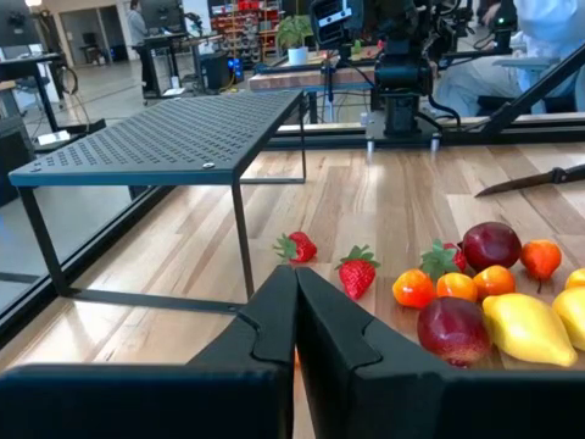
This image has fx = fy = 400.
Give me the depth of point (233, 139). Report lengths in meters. 0.373 meters.
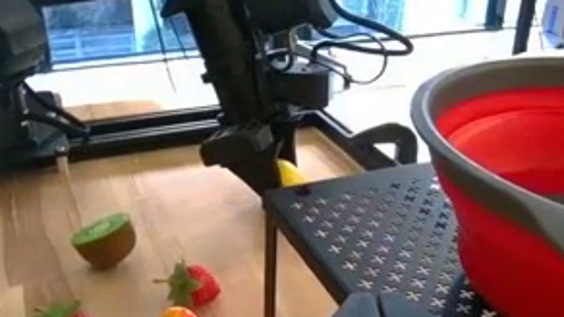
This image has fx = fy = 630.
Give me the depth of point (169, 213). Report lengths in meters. 0.617 meters.
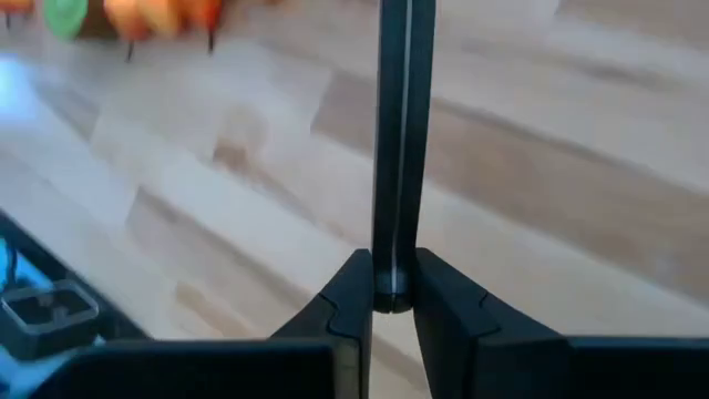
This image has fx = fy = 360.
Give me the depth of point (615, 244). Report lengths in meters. 0.161 meters.
